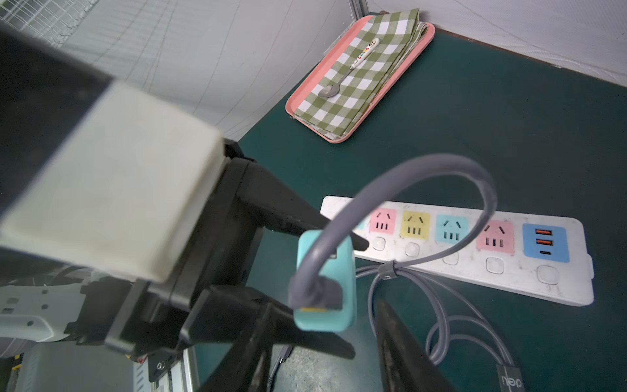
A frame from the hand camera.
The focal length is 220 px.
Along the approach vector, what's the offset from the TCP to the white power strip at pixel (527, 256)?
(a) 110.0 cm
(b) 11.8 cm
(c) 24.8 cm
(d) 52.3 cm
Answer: b
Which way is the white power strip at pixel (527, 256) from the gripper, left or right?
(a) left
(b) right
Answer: b
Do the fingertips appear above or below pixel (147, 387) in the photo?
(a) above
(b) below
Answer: a
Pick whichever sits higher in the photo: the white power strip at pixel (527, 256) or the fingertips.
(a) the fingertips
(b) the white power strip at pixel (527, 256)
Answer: b
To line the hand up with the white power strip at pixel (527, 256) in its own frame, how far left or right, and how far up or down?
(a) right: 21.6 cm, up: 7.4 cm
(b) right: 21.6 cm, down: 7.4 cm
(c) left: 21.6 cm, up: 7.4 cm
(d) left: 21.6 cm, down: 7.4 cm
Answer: b
